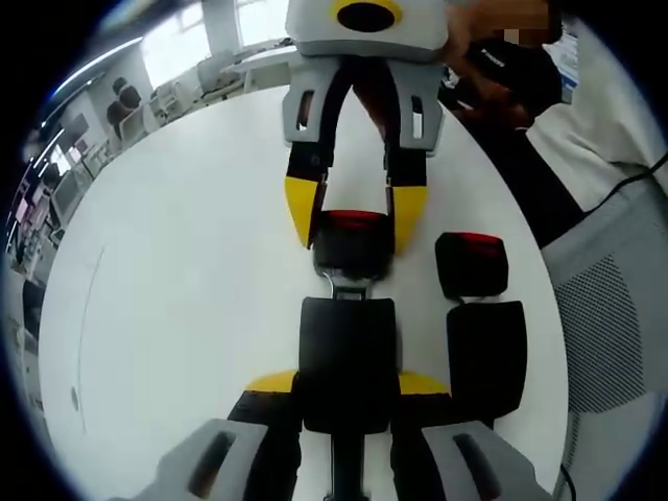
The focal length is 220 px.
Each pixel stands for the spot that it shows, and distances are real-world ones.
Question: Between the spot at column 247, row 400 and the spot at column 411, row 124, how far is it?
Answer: 6.4 in

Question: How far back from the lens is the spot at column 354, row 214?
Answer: 5.6 in

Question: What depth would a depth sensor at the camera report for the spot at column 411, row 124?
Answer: 4.2 in

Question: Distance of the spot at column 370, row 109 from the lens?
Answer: 5.2 in

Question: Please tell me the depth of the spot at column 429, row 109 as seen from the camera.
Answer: 3.9 in

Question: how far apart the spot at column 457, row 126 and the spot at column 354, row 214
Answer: 11.7 in

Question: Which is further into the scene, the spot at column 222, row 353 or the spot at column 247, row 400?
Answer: The spot at column 222, row 353

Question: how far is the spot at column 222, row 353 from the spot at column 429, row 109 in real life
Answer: 8.2 in

